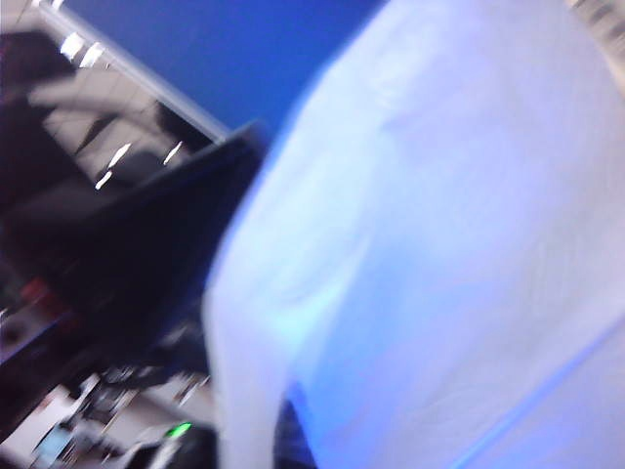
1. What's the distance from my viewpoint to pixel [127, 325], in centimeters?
about 14.6 centimeters
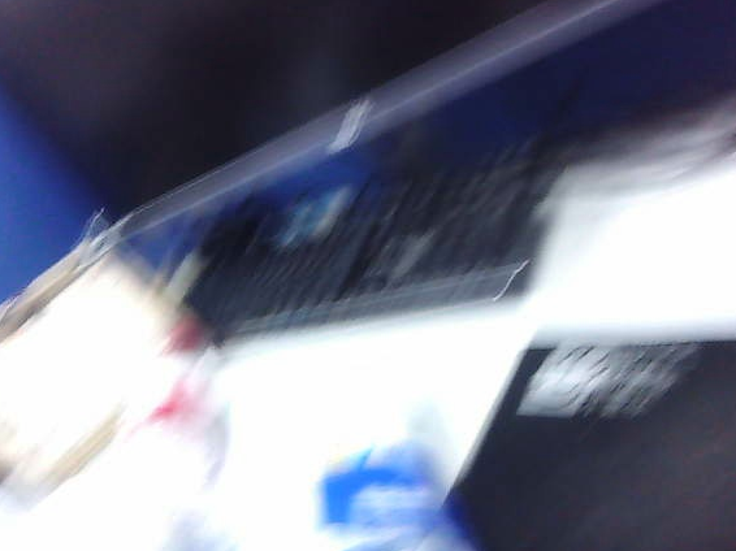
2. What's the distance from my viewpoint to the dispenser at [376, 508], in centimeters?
about 25.0 centimeters
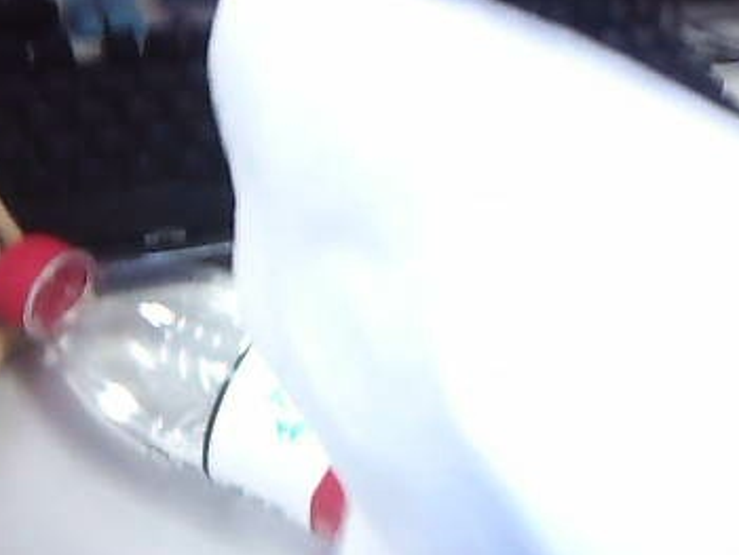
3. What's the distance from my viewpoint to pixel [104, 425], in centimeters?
about 34.4 centimeters
